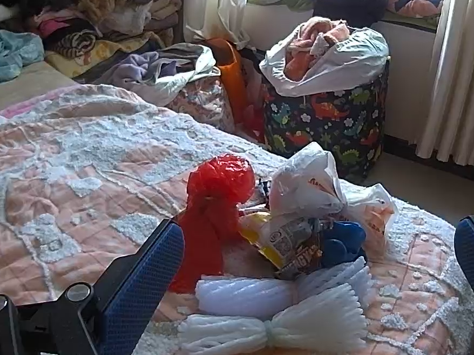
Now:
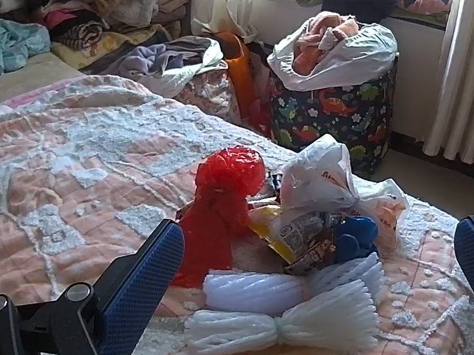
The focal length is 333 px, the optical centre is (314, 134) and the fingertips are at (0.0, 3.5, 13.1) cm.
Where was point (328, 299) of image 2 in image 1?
[316, 302]
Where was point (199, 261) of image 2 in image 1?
[191, 267]
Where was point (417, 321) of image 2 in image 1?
[405, 323]
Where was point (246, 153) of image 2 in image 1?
[235, 161]
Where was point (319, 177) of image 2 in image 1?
[306, 184]
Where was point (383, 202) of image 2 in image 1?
[371, 206]
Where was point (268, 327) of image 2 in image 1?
[258, 330]
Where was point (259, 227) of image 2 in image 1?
[249, 234]
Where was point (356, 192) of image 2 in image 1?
[343, 198]
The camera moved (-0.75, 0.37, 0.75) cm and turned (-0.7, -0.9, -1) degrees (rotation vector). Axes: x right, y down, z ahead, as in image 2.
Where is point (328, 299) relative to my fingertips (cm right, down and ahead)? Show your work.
In image 1: (316, 302)
Lens distortion: too large to triangulate
Depth by eye ≈ 22.5 cm
Right of the camera ≈ 1.0 cm
Down from the camera ≈ 12.2 cm
From the fingertips = (right, down, depth) - fingertips = (1.0, 12.2, 22.5) - (0.0, 3.5, 13.1) = (1.0, 8.7, 9.4) cm
Between the fingers? no
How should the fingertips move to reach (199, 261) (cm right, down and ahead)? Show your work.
In image 1: (191, 267)
Lens distortion: too large to triangulate
Depth by eye ≈ 25.9 cm
Right of the camera ≈ -9.9 cm
Down from the camera ≈ 10.9 cm
From the fingertips = (right, down, depth) - fingertips = (-9.9, 10.9, 25.9) - (0.0, 3.5, 13.1) = (-9.9, 7.4, 12.8) cm
Between the fingers? no
